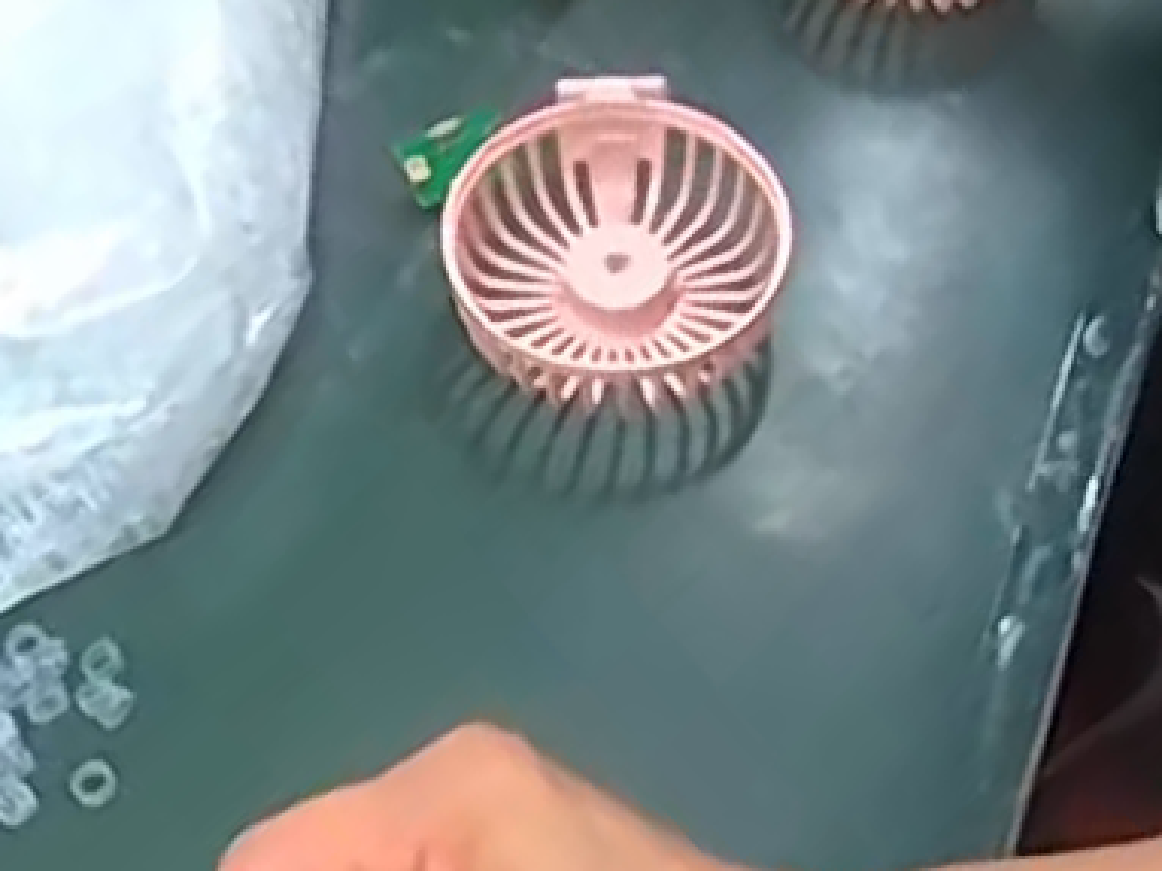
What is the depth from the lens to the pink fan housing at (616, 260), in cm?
47.4
